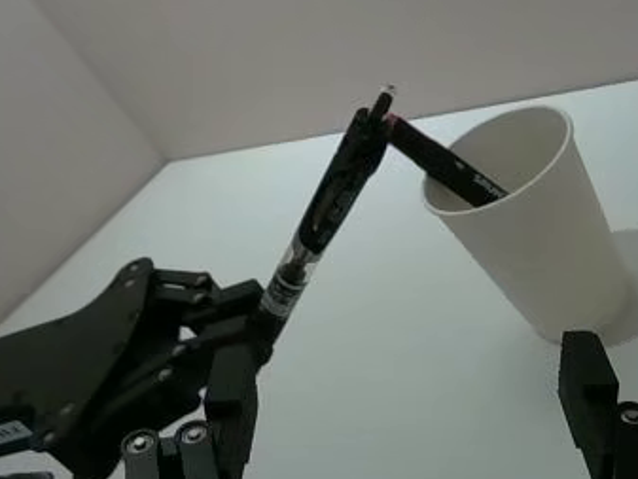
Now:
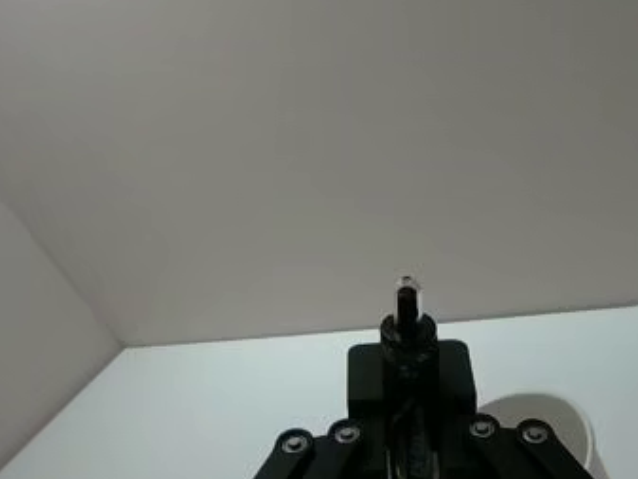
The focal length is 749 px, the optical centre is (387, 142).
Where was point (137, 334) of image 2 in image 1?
[179, 146]
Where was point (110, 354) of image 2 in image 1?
[154, 170]
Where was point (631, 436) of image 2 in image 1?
[620, 178]
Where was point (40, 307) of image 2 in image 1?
[91, 119]
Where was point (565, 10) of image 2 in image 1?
out of view
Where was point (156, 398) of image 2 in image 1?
[200, 193]
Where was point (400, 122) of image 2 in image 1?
out of view
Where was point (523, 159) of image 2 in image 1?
out of view
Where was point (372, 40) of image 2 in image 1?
out of view
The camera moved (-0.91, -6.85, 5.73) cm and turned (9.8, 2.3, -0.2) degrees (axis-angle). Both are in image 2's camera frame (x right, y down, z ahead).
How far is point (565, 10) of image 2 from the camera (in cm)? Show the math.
Match in image 1: out of view, so can't triangulate
Depth by eye ≈ 46.2 cm
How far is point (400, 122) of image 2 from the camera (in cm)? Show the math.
Match in image 1: out of view, so can't triangulate
Depth by eye ≈ 57.4 cm
